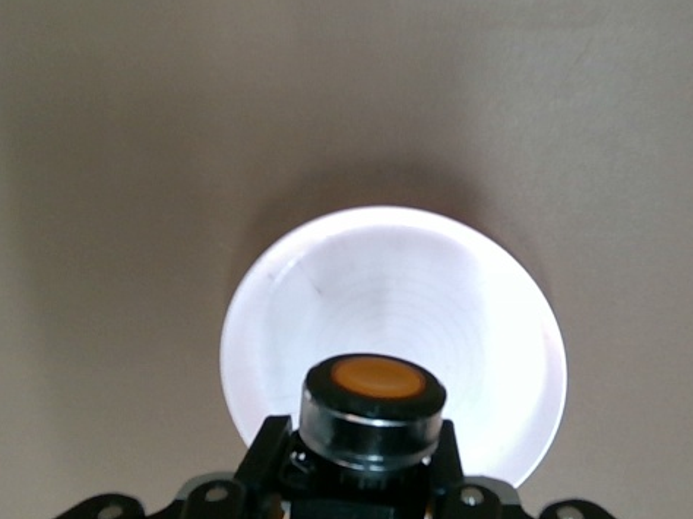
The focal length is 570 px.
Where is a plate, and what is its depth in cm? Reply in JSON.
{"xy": [411, 288], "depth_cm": 30.3}
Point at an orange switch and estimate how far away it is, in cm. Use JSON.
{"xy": [372, 413], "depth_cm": 13.1}
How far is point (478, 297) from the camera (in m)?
0.30
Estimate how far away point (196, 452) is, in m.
0.35
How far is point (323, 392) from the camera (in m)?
0.14
